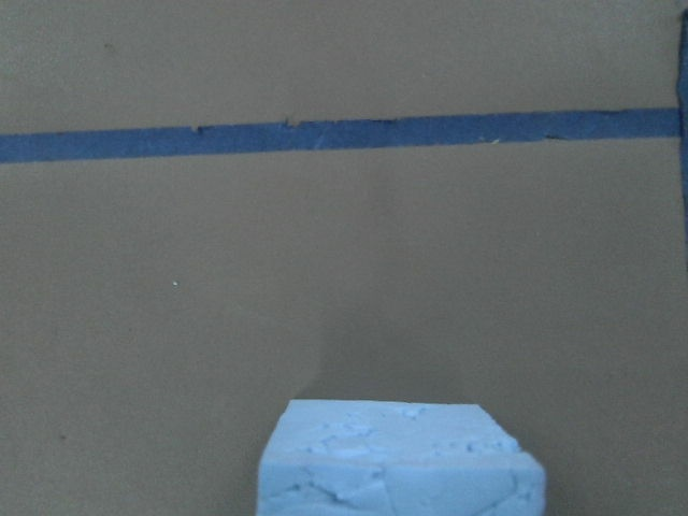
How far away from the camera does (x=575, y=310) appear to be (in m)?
0.168

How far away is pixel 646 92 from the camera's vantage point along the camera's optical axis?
0.171 metres

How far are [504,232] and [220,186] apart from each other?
98mm

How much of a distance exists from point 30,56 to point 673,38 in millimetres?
224

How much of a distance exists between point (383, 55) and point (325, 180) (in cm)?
4.8

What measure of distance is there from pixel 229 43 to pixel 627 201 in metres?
0.147

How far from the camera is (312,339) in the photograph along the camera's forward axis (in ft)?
0.553

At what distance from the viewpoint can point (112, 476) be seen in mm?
168

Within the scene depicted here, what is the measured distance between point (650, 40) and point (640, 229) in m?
0.066

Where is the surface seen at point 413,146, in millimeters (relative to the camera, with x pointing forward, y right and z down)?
(171, 24, -39)

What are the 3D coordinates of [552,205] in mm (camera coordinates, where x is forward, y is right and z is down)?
(169, 70, -19)

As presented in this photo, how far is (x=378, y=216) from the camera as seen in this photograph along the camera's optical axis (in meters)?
0.170

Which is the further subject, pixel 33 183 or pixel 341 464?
pixel 33 183

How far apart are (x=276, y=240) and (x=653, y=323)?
0.425 feet

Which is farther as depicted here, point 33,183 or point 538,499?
point 33,183

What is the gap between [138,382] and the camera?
0.169 meters

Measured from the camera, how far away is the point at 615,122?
0.558 feet

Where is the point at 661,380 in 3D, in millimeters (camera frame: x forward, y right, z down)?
(166, 106, 40)

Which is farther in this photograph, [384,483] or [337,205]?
[337,205]

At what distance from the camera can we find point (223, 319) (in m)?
0.169

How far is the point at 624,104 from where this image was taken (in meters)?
0.171
